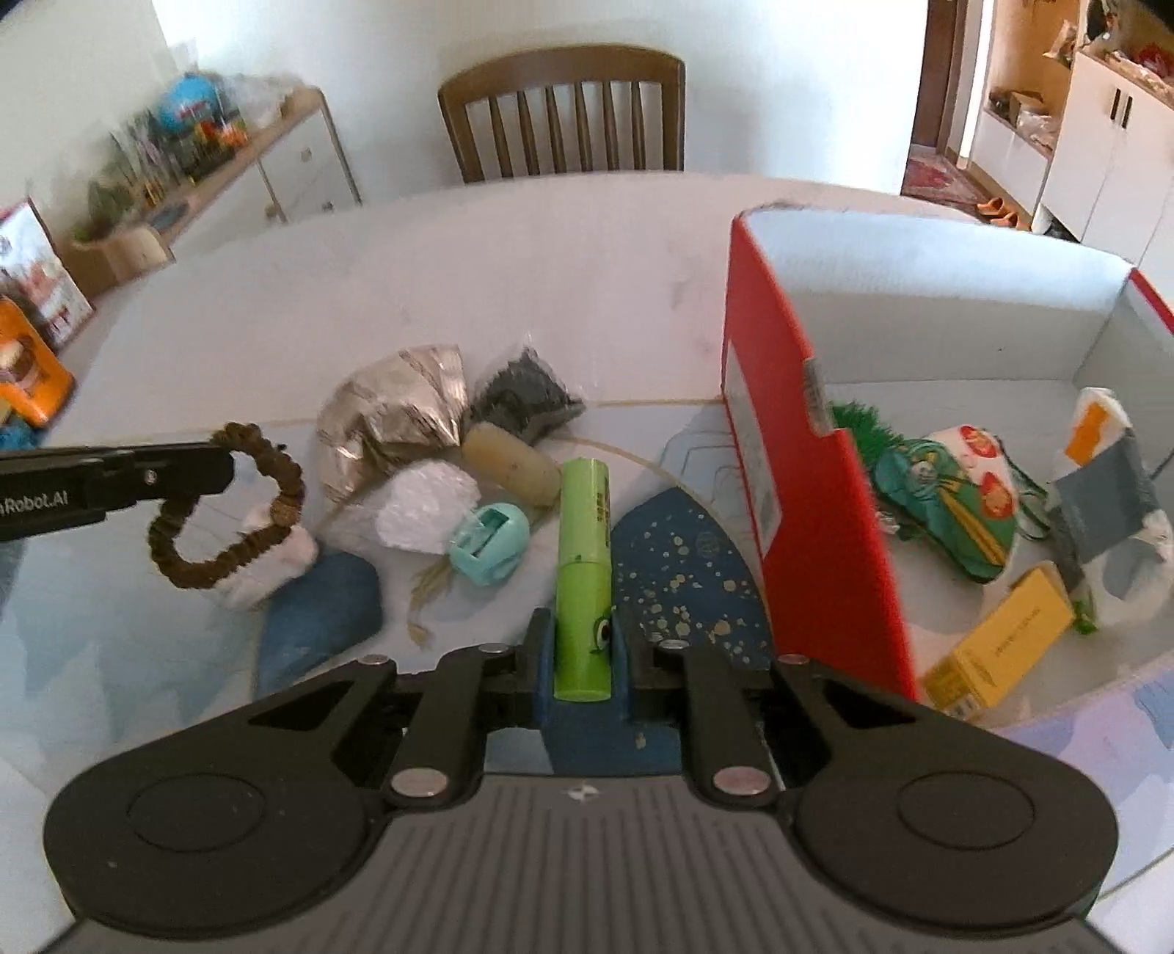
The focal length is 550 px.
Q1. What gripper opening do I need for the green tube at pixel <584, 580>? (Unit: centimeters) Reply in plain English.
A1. Measured across, the green tube at pixel <584, 580> comes to 1.6 centimeters.

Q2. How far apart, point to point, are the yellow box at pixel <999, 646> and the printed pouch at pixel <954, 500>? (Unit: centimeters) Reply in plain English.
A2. The Euclidean distance from the yellow box at pixel <999, 646> to the printed pouch at pixel <954, 500> measures 6.7 centimeters.

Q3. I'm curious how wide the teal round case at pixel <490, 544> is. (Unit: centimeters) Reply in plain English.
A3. The true width of the teal round case at pixel <490, 544> is 3.0 centimeters.

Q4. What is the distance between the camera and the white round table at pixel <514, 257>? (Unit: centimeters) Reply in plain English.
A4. From the lens, the white round table at pixel <514, 257> is about 38.9 centimeters away.

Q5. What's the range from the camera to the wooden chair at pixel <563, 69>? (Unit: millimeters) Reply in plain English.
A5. The depth of the wooden chair at pixel <563, 69> is 785 millimeters.

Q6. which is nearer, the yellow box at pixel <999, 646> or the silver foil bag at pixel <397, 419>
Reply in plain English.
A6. Of the yellow box at pixel <999, 646> and the silver foil bag at pixel <397, 419>, the one in front from the camera's view is the yellow box.

